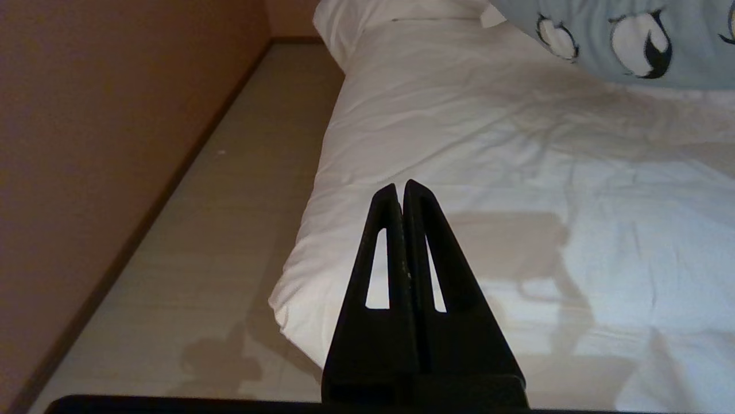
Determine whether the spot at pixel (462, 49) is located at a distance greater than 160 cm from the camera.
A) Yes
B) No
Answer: B) No
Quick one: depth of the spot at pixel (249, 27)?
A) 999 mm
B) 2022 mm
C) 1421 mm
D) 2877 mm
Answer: B) 2022 mm
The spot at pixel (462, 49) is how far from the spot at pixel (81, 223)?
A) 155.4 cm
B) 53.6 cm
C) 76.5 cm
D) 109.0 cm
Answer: D) 109.0 cm
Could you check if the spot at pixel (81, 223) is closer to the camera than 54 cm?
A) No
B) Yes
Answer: A) No
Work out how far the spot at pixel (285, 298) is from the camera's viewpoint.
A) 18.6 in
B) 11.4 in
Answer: A) 18.6 in
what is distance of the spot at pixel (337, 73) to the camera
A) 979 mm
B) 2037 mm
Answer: B) 2037 mm
